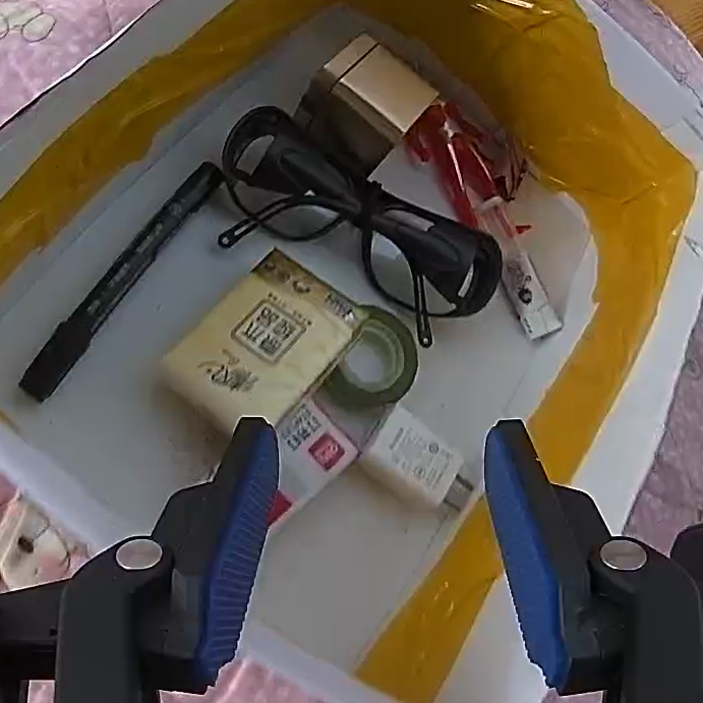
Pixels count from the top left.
Operator: Passing an item from the spot of the cream tissue pack located at (258, 348) to the spot of the white charger located at (416, 470), which image direction does it move: left or right? Return JSON.
Robot: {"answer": "right"}
Operator: To stack the green tape roll located at (381, 363) on top of the black marker located at (121, 282), which way across the picture must the green tape roll located at (381, 363) be moved, left or right? Return JSON.
Robot: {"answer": "left"}
Operator: To bring the cream tissue pack located at (258, 348) into the middle of the view after focusing on the white charger located at (416, 470), should I tell the operator to pan left or right? Return JSON.
Robot: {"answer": "left"}
Operator: Suppose the picture is reflected across a vertical line. Would the green tape roll located at (381, 363) then sit to the left or right of the black marker located at (121, 282)? Return JSON.
Robot: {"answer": "left"}
